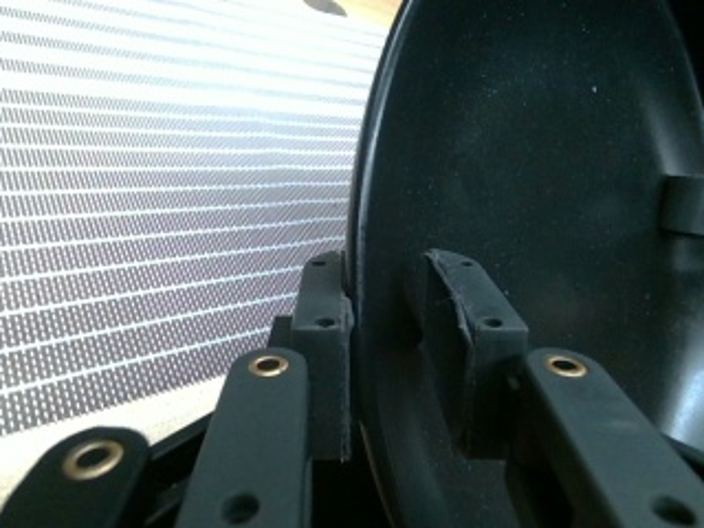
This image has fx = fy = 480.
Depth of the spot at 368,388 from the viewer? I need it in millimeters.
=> 88 mm
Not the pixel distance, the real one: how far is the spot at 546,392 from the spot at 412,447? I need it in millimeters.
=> 43 mm
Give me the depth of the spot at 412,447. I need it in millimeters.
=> 99 mm
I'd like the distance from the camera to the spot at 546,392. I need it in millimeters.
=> 65 mm
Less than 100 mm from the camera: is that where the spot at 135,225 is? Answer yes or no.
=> No
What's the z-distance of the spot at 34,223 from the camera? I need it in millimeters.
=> 164 mm
